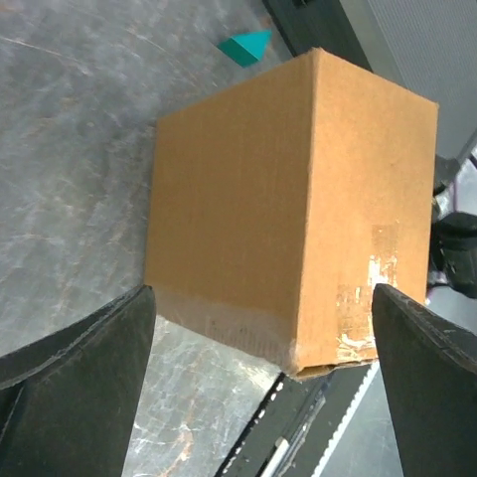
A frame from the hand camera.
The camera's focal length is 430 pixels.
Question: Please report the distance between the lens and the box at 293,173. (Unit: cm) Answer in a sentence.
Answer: The box at 293,173 is at a depth of 22.0cm.

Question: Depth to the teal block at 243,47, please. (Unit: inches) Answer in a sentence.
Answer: The z-distance from the camera to the teal block at 243,47 is 15.0in.

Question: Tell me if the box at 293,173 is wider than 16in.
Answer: no

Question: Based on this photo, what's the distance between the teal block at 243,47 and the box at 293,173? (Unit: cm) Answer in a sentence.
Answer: A straight line from the teal block at 243,47 to the box at 293,173 would be 21.6cm long.

